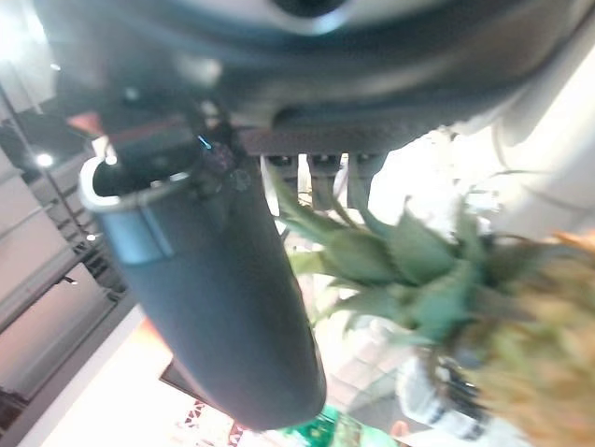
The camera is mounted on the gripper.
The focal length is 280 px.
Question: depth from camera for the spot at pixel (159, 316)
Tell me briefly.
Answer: Close to 2.4 inches.

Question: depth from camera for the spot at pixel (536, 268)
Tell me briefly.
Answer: Close to 4.1 inches.

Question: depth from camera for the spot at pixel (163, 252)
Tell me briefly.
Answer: Close to 2.1 inches.

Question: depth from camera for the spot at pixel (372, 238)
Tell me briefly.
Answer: Close to 4.2 inches.

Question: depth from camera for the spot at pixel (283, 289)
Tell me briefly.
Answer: Close to 2.8 inches.

